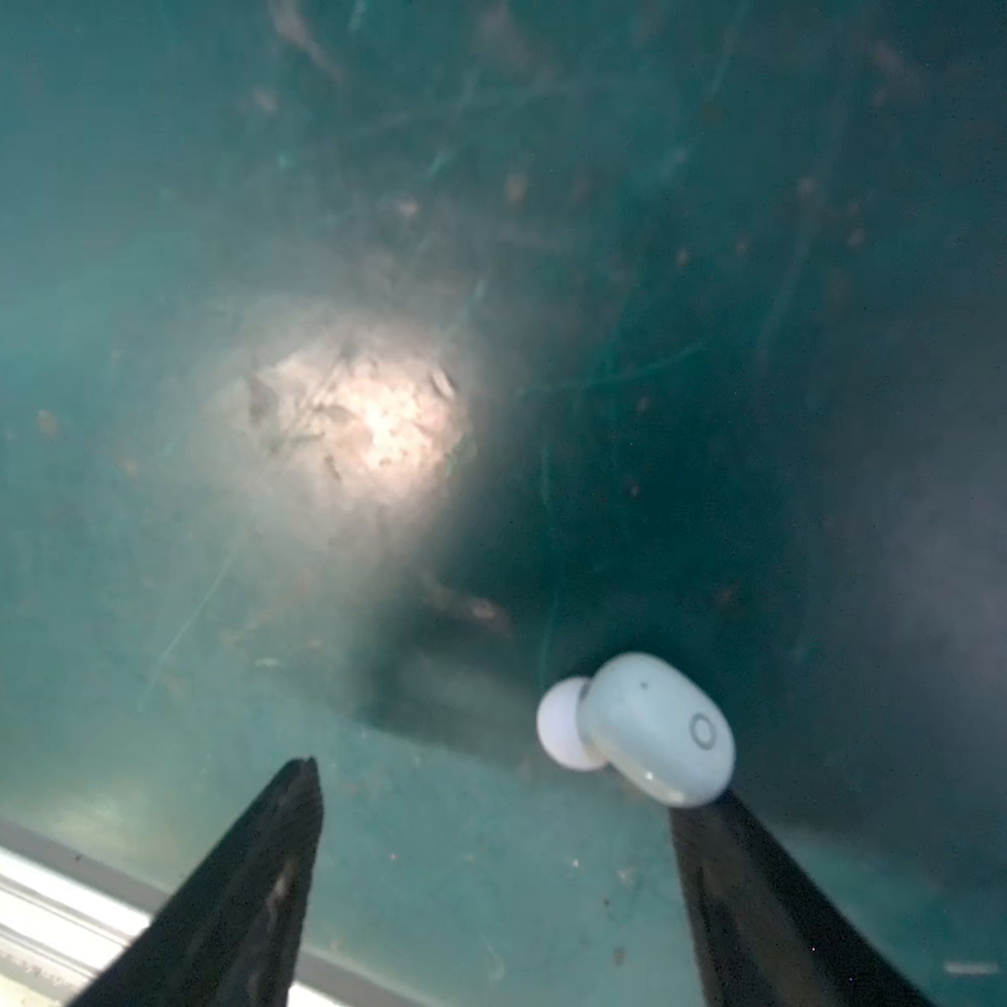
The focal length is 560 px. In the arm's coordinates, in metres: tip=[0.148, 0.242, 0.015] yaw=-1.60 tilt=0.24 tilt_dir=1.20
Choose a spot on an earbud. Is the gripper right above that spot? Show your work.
Earbud: pixel (640, 732)
Where the gripper would land: (525, 759)
Offset right in the picture ≈ 0.017 m
Offset up in the picture ≈ 0.022 m
Picture right, in the arm's axes = (cos(yaw), sin(yaw)) = (cos(-1.60), sin(-1.60)) = (-0.029, -1.000)
Picture up, in the arm's axes = (-sin(yaw), cos(yaw)) = (1.000, -0.029)
Move = offset right × picture right + offset up × picture up = 0.017 × (-0.029, -1.000) + 0.022 × (1.000, -0.029) = (0.022, -0.018) m
Goal = tip + move = (0.148, 0.242) + (0.022, -0.018) = (0.170, 0.224) m
Distance to move = √(0.022² + (-0.018)²) = 0.028 m
Lined up (within 0.02 m)? 0.028 ≥ 0.02, so no
